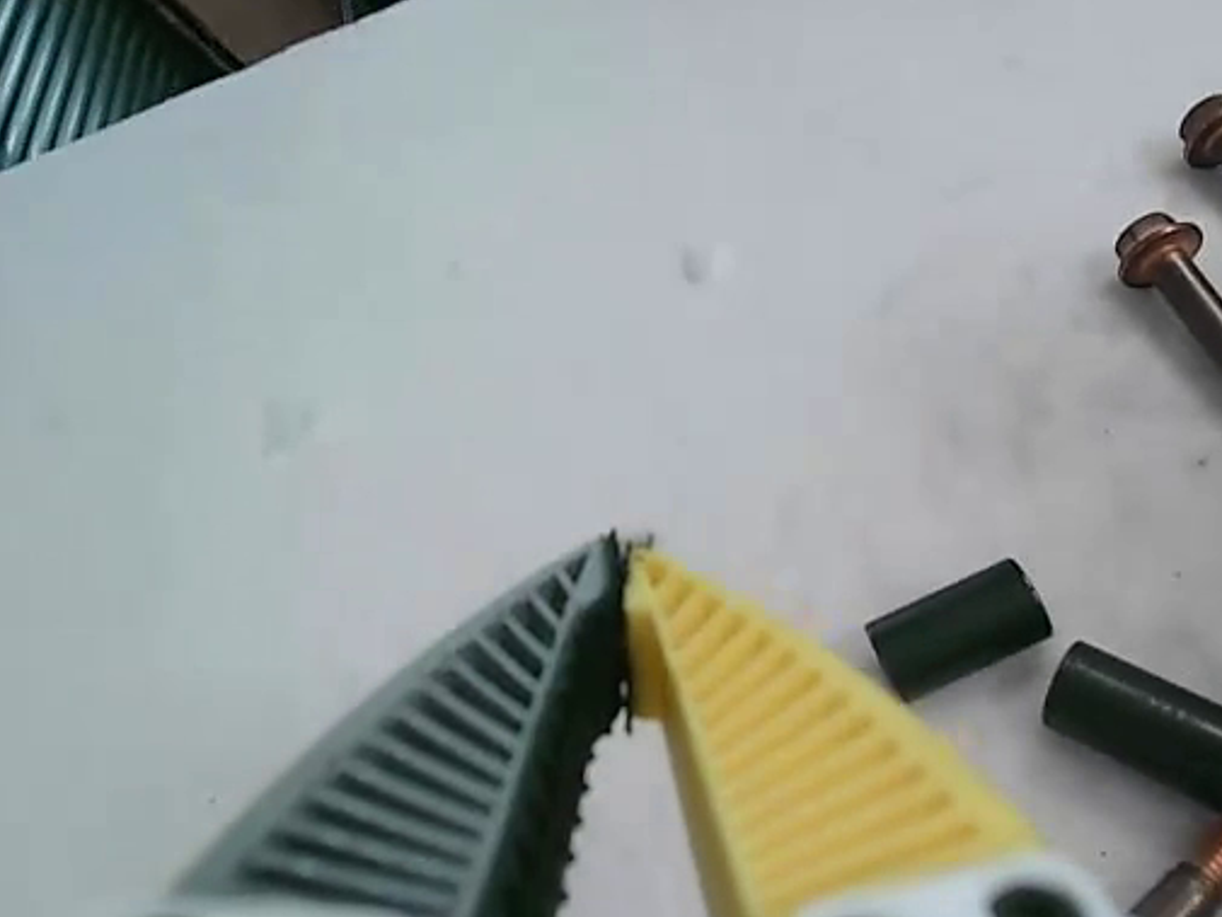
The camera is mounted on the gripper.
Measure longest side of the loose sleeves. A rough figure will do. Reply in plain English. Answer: That's around 3 centimeters.
